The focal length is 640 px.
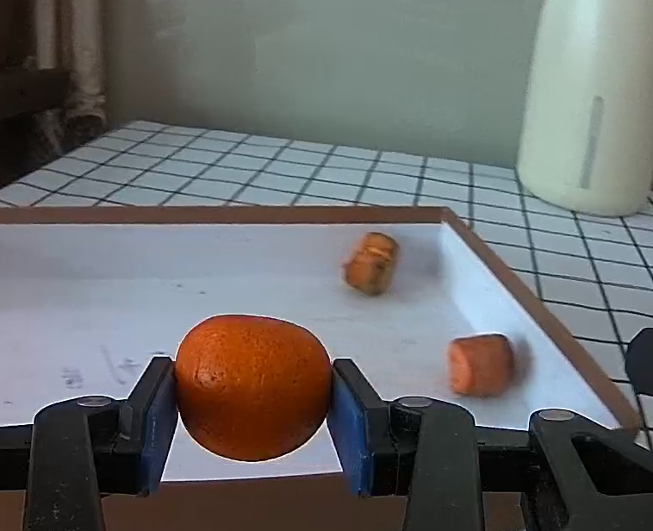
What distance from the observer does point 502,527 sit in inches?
8.27

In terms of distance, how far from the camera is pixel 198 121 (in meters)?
0.724

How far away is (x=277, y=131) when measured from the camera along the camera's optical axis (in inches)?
27.91

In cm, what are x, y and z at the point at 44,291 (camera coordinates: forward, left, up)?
(34.2, 15.9, -1.7)

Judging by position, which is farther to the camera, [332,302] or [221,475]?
[332,302]

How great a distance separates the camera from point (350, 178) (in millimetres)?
571

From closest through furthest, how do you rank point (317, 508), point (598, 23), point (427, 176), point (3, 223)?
point (317, 508) < point (3, 223) < point (598, 23) < point (427, 176)

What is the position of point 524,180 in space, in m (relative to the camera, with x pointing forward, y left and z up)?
(0.574, -0.184, 0.076)

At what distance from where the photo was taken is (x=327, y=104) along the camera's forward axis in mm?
684

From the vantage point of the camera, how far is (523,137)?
0.565 meters

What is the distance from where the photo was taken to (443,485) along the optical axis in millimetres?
81

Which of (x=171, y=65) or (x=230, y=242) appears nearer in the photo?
(x=230, y=242)

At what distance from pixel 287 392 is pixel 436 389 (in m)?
0.183

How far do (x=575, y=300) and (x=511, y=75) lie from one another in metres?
0.320

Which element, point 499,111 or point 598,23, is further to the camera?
point 499,111

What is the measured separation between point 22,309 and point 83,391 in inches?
3.18

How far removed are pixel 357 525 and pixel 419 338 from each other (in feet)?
0.510

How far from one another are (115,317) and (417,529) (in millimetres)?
287

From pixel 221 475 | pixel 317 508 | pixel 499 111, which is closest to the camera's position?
pixel 317 508

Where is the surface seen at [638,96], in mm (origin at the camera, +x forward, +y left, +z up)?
(488, -268, 136)

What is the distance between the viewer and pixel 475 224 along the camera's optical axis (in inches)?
19.55

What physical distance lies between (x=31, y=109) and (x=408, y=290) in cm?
43.6

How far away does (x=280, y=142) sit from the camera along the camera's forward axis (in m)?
0.656
